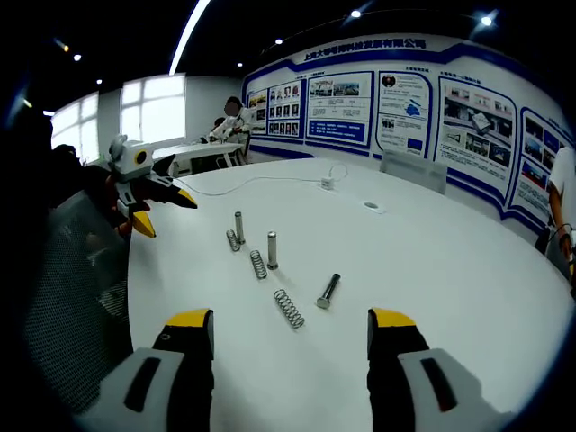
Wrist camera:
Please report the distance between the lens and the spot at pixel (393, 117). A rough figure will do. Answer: The spot at pixel (393, 117) sits about 67 in away.
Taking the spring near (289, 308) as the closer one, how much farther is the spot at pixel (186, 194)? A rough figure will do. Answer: 4 in behind.
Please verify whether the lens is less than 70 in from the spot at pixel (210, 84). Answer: nope
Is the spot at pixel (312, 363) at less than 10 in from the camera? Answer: yep
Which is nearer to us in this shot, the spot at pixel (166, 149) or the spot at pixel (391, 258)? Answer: It's the spot at pixel (391, 258).
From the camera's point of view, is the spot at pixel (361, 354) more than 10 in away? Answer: nope
